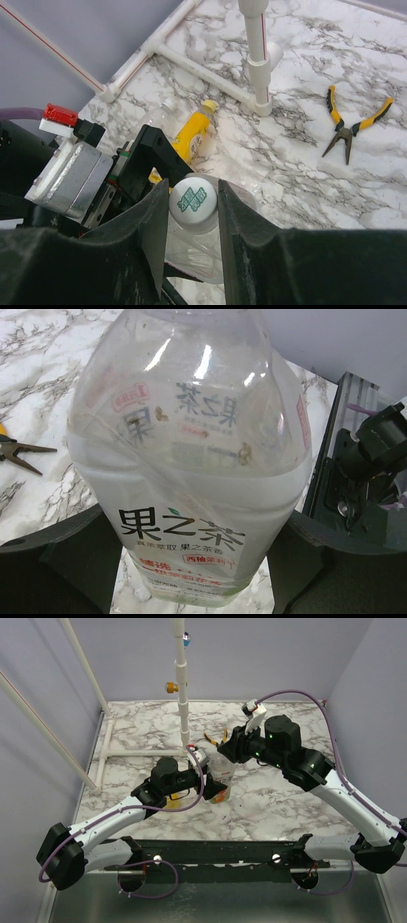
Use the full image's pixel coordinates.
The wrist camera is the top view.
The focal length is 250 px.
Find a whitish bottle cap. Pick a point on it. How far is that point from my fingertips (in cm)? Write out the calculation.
Where the fingertips would meet: pixel (195, 187), depth ~ 14.9 cm
Whitish bottle cap: pixel (192, 199), depth ~ 14.3 cm
Forward = object depth - fingertip depth = 14.3 - 14.9 = -0.6 cm
Right of the fingertips ~ -0.2 cm
Down from the fingertips ~ 0.6 cm
Distance = sqrt(forward**2 + right**2 + down**2) = sqrt((-0.6)**2 + (-0.2)**2 + 0.6**2) = 0.9 cm
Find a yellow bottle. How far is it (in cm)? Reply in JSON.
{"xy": [192, 136], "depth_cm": 49.1}
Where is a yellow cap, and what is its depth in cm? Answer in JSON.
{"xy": [209, 105], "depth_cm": 53.8}
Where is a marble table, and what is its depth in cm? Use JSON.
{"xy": [305, 172], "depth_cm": 46.4}
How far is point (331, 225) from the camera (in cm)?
42.2
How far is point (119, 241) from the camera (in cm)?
6.3
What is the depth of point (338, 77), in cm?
50.9
